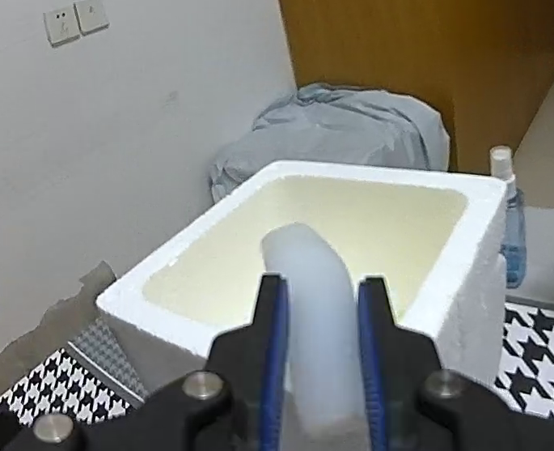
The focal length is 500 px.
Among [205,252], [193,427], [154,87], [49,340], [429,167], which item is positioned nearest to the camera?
[193,427]

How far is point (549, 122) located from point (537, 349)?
7.887 ft

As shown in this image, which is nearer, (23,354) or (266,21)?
(23,354)

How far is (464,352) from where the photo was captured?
227mm

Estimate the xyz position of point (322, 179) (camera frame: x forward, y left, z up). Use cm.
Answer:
(33.1, -3.0, 3.1)

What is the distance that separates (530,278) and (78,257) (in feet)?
3.654

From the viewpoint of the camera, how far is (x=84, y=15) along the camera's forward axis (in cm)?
109.4

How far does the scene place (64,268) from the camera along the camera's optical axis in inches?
47.56

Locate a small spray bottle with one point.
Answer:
(511, 219)

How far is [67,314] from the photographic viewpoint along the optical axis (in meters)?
1.233

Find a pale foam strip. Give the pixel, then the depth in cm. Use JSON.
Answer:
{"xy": [317, 341], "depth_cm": 11.9}

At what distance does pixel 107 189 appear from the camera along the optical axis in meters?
1.263

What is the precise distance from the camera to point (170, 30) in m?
1.301

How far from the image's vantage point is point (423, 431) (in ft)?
0.236

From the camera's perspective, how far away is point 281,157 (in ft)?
4.562

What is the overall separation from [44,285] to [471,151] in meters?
1.413

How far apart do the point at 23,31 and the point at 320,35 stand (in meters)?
0.974

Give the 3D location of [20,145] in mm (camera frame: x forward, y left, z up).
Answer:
(1055, 612, 171)

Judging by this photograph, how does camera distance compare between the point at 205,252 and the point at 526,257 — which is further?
the point at 526,257
